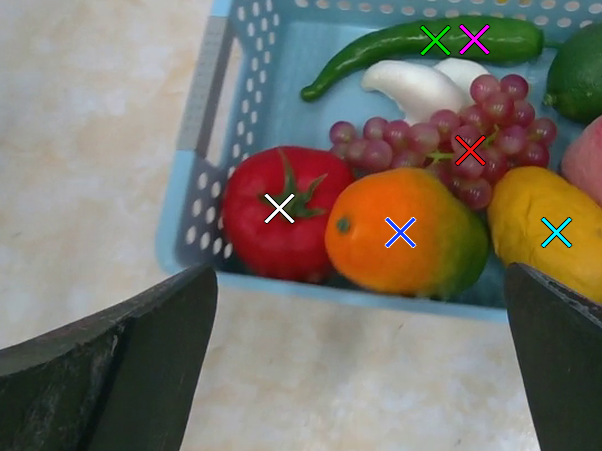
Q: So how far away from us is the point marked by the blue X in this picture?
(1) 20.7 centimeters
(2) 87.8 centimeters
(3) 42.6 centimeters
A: 1
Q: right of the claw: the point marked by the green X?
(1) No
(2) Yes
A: 2
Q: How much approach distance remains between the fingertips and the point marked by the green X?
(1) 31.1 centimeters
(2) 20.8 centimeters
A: 2
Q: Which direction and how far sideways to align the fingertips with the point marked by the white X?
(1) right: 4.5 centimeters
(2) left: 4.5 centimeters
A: 2
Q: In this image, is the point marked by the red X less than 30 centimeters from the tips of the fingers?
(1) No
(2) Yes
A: 2
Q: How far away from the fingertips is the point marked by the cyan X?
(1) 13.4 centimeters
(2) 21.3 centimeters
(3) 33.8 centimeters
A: 1
